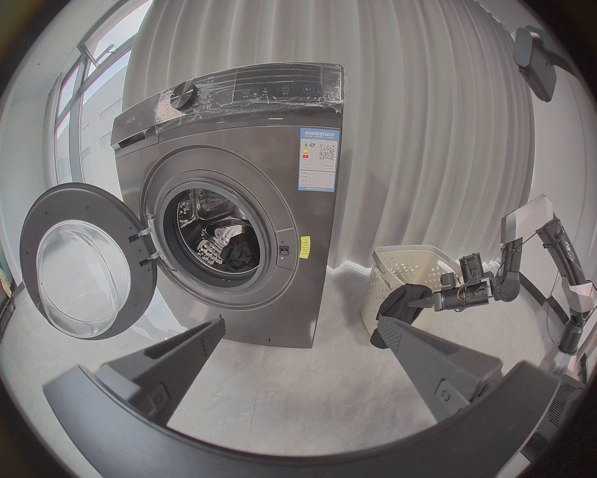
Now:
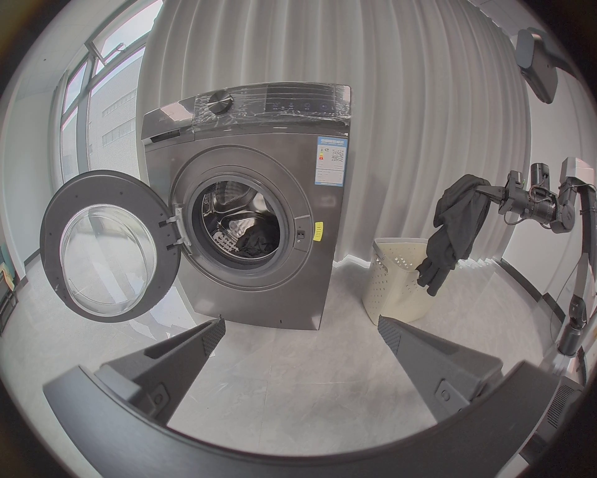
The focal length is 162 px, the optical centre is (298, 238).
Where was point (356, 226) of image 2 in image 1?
[354, 230]
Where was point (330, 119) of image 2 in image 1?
[315, 104]
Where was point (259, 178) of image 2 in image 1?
[232, 184]
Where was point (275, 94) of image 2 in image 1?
[246, 79]
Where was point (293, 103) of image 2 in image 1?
[268, 88]
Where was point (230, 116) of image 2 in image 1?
[193, 110]
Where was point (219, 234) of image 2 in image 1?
[204, 243]
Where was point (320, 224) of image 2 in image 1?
[306, 239]
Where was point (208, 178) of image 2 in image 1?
[176, 185]
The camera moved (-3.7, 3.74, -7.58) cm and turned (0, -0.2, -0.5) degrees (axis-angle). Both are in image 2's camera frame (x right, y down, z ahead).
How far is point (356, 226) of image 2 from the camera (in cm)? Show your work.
Match in image 1: (354, 230)
Lens distortion: small
With the camera's turn undone = (354, 230) rotated by (0, 0.2, 0.5) degrees = (355, 230)
Parallax in y = 230 - 226 = 4 px, too small to triangulate
Depth by eye ~ 107.5 cm
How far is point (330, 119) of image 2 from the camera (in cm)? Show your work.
Match in image 1: (315, 104)
Lens distortion: too large to triangulate
Depth by eye ~ 29.0 cm
